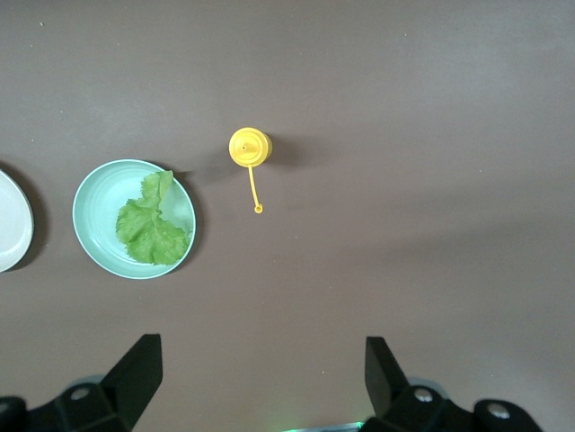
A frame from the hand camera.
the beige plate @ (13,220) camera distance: 0.57 metres.
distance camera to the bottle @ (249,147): 0.41 metres.
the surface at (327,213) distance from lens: 0.58 metres.
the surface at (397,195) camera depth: 0.57 metres.
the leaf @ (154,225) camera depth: 0.56 metres.
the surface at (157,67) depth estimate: 0.53 metres.
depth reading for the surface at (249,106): 0.54 metres.
